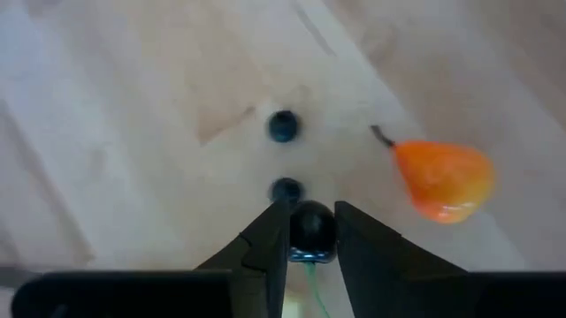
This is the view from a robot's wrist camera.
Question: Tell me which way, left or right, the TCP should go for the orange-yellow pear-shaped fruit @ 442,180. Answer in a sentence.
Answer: Relative to the end effector, the orange-yellow pear-shaped fruit @ 442,180 falls on the right.

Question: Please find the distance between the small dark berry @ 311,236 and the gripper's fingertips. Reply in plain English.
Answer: Straight-line range from the fingertips to the small dark berry @ 311,236: 1.0 cm.

